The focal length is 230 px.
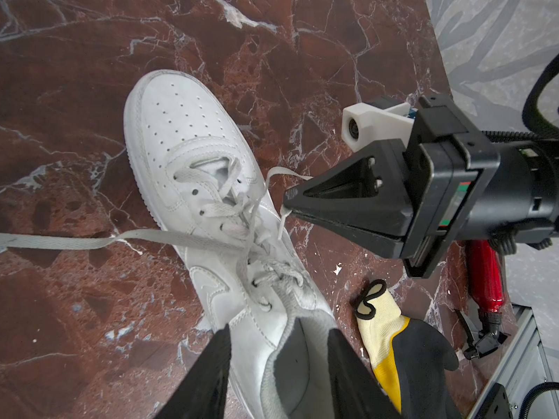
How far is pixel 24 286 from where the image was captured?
0.521 ft

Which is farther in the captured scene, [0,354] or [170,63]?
[170,63]

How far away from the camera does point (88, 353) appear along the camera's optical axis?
17.1 cm

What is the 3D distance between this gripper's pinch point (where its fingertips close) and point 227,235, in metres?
0.07

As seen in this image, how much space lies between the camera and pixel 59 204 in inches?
6.77

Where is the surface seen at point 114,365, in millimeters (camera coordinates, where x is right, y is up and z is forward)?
(-124, -110, 177)

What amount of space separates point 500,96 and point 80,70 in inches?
26.73

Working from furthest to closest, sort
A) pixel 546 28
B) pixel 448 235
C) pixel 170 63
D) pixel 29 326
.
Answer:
pixel 546 28 > pixel 170 63 > pixel 29 326 > pixel 448 235

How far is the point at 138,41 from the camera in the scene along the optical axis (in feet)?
0.68

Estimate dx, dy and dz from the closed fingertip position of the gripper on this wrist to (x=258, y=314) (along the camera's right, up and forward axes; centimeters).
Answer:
(-1.0, -0.2, 3.3)

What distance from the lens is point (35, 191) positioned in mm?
166

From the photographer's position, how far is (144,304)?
0.625 ft

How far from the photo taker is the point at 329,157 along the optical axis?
30.1 cm

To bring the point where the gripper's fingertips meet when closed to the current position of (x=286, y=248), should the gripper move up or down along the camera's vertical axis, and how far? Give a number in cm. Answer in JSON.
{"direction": "up", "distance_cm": 2.5}

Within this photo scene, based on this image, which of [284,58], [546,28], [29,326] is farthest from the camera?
[546,28]

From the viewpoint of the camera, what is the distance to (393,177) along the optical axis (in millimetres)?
141

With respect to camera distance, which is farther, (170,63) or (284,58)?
(284,58)

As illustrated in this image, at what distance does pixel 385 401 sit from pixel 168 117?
0.18 metres

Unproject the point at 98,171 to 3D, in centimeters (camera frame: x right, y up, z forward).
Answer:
(-14.3, 2.8, 18.5)

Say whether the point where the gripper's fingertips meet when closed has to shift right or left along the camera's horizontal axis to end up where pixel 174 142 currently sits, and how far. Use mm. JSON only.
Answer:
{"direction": "left", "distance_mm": 68}

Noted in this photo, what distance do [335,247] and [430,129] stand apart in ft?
0.62

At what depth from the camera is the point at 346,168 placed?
165 mm

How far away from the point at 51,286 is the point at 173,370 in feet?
0.35

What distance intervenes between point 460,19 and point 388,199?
0.60 metres

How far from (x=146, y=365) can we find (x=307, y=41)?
1.212 ft

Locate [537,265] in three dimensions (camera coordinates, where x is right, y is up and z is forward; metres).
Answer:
(0.552, -0.112, 0.504)

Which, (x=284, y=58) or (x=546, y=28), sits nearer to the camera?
(x=284, y=58)
